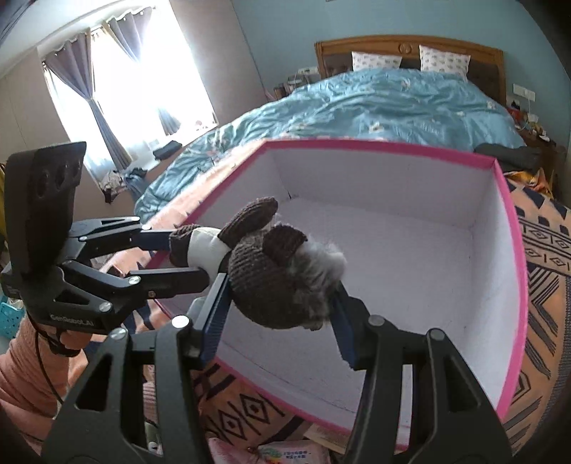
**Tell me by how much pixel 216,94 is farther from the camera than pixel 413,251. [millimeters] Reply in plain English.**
I'd say 1887 millimetres.

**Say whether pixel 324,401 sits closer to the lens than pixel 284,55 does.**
yes

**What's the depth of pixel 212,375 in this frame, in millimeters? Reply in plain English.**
Roughly 186 millimetres from the viewpoint.

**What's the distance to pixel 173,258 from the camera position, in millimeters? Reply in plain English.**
The camera is 149 millimetres from pixel 173,258.

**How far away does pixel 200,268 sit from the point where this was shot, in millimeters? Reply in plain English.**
Roughly 134 millimetres.

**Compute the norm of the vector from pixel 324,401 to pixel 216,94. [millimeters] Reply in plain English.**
About 2637 millimetres.

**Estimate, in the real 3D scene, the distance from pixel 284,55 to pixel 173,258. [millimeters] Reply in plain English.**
2627 millimetres

